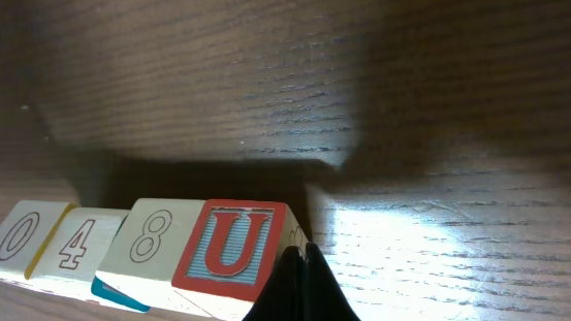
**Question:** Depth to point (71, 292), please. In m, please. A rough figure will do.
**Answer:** Somewhere near 0.12 m.

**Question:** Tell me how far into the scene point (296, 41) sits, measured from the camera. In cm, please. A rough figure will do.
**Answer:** Its depth is about 10 cm.

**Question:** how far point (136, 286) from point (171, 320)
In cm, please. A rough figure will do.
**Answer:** They're about 7 cm apart.

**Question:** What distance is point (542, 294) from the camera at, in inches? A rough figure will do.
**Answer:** I'd estimate 4 in.

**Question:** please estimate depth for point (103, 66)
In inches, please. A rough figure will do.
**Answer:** That's 5 in.

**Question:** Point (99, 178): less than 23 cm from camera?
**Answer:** Yes

